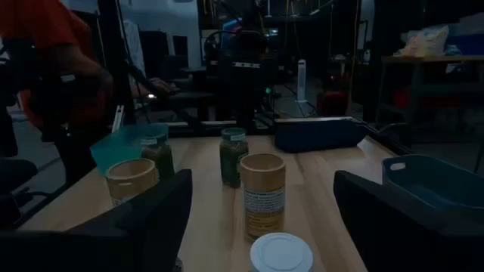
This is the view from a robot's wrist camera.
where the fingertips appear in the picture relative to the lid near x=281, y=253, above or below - Above.
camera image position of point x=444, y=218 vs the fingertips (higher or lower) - Lower.
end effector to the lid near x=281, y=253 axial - 0.037 m.
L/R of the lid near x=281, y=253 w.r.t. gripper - Right.
